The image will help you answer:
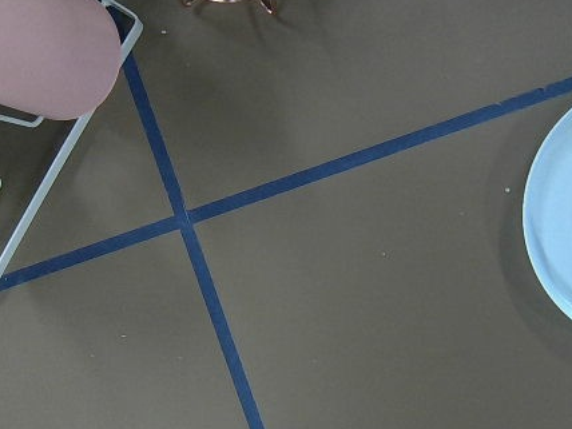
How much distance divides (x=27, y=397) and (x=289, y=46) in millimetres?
307

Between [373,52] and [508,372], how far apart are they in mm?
243

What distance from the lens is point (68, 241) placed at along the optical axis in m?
0.437

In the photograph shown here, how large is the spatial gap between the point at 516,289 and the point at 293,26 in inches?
9.48

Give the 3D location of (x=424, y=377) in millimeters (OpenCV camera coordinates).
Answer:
(98, 115, 430)

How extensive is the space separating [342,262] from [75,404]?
0.213 metres

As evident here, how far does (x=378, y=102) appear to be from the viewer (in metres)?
0.437

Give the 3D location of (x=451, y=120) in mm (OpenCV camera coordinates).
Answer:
(115, -65, 436)

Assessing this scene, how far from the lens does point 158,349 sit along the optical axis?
43.4cm

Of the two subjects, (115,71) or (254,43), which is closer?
(115,71)

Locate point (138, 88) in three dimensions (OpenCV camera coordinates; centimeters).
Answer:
(-10.2, -8.7, 44.0)

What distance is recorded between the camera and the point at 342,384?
431 mm

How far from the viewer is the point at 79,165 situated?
439 millimetres

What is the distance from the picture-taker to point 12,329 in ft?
1.431

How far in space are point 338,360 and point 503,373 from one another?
0.116 m

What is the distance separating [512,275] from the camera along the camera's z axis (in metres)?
0.432

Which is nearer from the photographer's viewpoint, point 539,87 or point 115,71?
point 115,71

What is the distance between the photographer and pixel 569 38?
43.6cm

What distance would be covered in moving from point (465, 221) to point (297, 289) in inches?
5.01

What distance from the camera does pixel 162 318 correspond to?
0.435 meters
